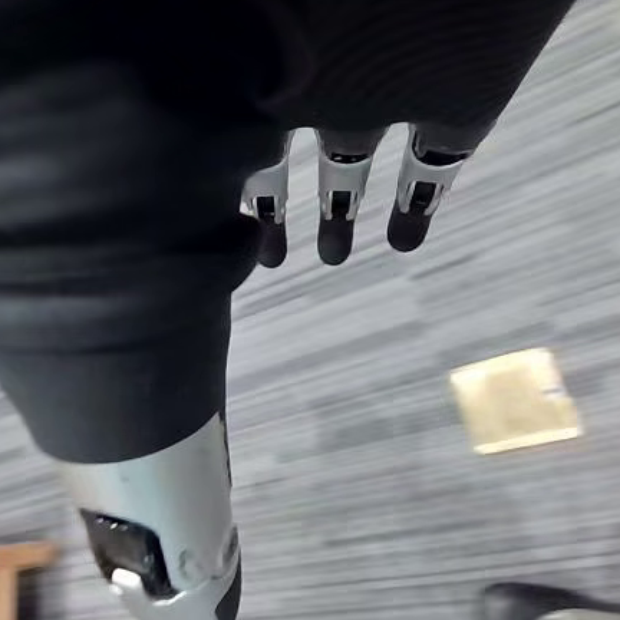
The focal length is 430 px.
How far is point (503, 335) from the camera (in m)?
0.55
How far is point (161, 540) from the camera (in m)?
0.07
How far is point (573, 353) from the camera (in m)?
0.51
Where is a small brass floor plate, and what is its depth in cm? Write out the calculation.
Location: (515, 399)
Edge pixels: (502, 356), (527, 447)
Size in the image = sqrt((527 - 502)^2 + (447 - 356)^2) = 94 px
Real size ≈ 11.3 cm
Distance = focal length * real size / size in the image = 430 * 11.3 / 94 = 51.7 cm
